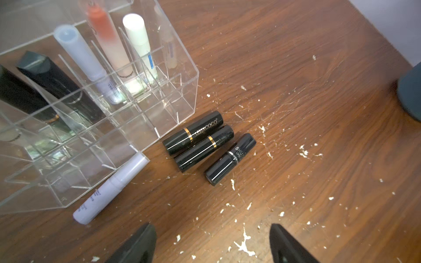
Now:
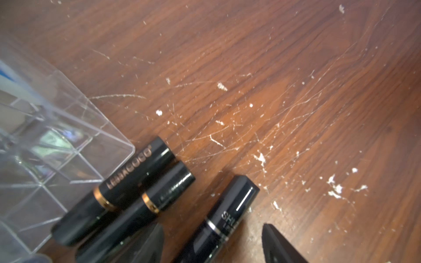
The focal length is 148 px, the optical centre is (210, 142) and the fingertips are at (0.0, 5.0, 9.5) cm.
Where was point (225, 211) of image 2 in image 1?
[237, 147]
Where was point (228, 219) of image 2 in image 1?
[238, 150]
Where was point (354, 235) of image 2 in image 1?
[313, 179]
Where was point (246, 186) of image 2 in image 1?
[250, 139]
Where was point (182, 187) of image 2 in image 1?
[229, 138]
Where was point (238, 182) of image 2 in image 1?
[245, 136]
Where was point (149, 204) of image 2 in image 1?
[212, 142]
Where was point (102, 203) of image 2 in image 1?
[188, 135]
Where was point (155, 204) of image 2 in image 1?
[215, 143]
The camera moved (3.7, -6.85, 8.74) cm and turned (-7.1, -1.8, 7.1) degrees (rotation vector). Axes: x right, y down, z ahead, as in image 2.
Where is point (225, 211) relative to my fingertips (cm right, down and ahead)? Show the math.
Match in image 1: (237, 147)
Lens distortion: small
Without the rotation = (237, 147) rotated by (7.1, 1.8, -7.1) degrees = (241, 125)
Parallax in y = 125 - 211 = -86 px
Pixels from centre = 125 - 142 = -17 px
Depth = (focal length * move down - pixels from centre * move ahead) / parallax = (148 * (-6.85) - (-17) * 8.74) / (-86) = (-1013.8 - (-148.58)) / (-86) = -865.22 / (-86) = 10.1 cm
Right of the camera ≈ 1.0 cm
Down from the camera ≈ 4.3 cm
Offset = (right, down, depth) - fingertips = (1.0, 4.3, 10.1) - (0.0, 5.0, 9.5) = (1.0, -0.7, 0.6) cm
If I closed now, would that point be between the fingertips? maybe
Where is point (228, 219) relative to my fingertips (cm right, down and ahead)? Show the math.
Match in image 1: (238, 150)
Lens distortion: small
Without the rotation = (238, 150) rotated by (7.1, 1.8, -7.1) degrees = (243, 128)
Parallax in y = 128 - 219 = -91 px
Pixels from centre = 128 - 142 = -14 px
Depth = (focal length * move down - pixels from centre * move ahead) / parallax = (148 * (-6.85) - (-14) * 8.74) / (-91) = (-1013.8 - (-122.36)) / (-91) = -891.44 / (-91) = 9.8 cm
Right of the camera ≈ 1.1 cm
Down from the camera ≈ 4.7 cm
Offset = (right, down, depth) - fingertips = (1.1, 4.7, 9.8) - (0.0, 5.0, 9.5) = (1.1, -0.3, 0.3) cm
If I closed now, would that point be between the fingertips? yes
